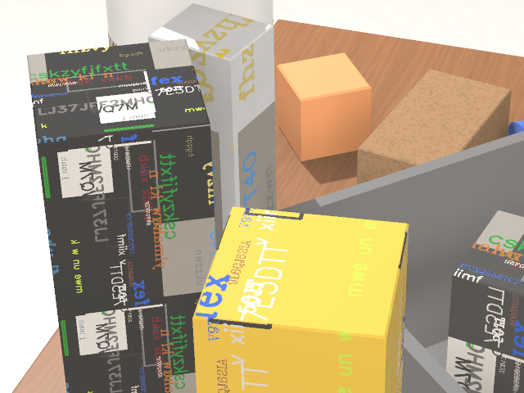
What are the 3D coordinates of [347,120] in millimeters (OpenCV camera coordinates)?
(54, -48, 990)

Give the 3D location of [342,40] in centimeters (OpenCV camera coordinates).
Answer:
(5.8, -11.2, 112.6)

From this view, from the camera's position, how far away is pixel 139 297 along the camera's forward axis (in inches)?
28.02

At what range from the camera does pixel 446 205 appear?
87.4 centimetres

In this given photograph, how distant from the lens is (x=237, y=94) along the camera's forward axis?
73.5 centimetres

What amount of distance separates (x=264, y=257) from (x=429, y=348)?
28.0 centimetres

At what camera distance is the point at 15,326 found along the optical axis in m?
1.871

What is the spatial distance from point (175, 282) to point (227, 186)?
0.236 ft

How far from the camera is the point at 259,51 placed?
29.20 inches

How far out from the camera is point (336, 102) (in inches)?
38.57

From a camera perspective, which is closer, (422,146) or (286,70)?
(422,146)

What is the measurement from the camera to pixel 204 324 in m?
0.557

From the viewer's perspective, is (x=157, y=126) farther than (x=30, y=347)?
No

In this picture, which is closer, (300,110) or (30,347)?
(300,110)

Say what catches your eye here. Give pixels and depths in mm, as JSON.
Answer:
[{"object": "box", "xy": [125, 210], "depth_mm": 683}]

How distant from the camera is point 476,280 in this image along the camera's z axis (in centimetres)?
77.4

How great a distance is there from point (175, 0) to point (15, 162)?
142.0 centimetres

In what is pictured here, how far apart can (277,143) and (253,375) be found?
0.460 meters
